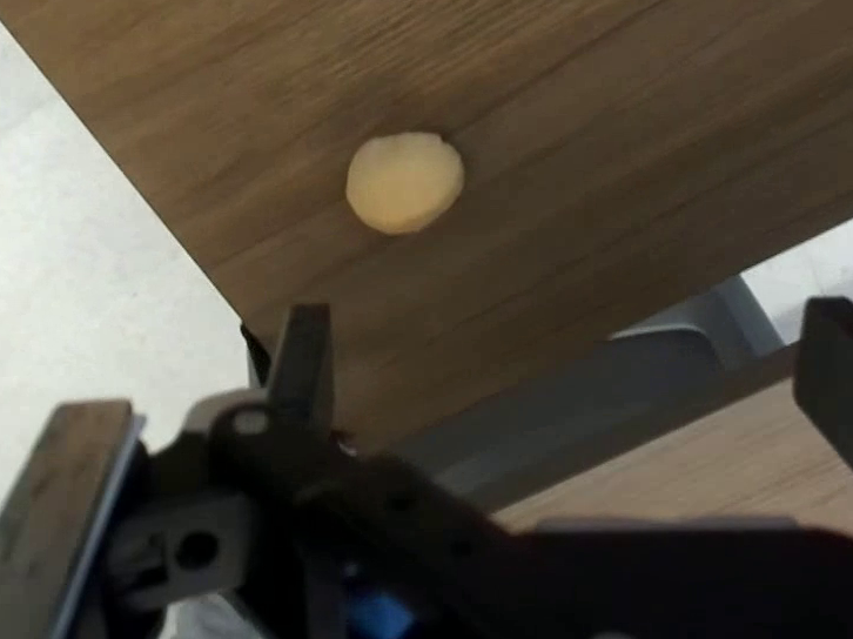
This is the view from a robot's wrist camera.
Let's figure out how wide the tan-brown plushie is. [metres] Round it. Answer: Best guess: 0.05 m.
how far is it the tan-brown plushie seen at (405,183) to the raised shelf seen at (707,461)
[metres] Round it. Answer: roughly 0.16 m
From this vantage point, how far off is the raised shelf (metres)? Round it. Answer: The raised shelf sits about 0.32 m away.
